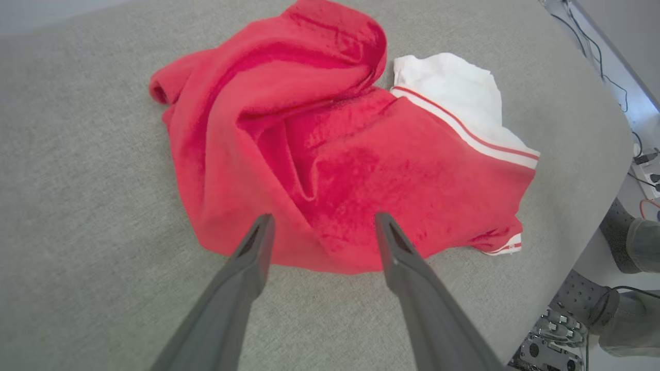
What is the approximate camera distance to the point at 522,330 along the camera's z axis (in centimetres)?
22.7

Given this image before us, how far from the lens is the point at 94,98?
18.9 cm

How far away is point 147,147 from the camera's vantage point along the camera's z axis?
0.601ft

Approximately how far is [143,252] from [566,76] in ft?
1.77

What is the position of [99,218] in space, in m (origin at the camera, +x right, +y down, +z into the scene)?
(-0.152, 0.027, 0.163)

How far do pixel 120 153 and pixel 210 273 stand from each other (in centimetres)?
10.9

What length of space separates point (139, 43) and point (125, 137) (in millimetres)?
97

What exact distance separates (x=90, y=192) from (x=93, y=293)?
2.59 inches

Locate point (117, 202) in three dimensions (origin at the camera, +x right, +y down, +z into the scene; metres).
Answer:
(-0.143, 0.016, 0.168)

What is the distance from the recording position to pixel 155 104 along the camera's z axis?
0.20 meters

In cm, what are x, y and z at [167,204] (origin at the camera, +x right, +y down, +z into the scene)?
(-11.1, 1.8, 17.4)

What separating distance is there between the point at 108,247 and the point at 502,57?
17.60 inches

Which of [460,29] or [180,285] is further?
[460,29]

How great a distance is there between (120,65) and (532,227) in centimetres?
41.5

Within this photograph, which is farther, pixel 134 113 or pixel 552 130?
pixel 552 130

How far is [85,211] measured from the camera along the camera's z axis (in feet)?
0.53

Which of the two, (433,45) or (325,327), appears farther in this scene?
(433,45)

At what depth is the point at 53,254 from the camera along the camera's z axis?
0.15 meters

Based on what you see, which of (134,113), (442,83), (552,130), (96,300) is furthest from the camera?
(552,130)

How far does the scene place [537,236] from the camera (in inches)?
10.01

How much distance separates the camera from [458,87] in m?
0.26

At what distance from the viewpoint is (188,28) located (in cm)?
23.2

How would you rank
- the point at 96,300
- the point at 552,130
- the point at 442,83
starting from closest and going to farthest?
the point at 96,300 → the point at 442,83 → the point at 552,130
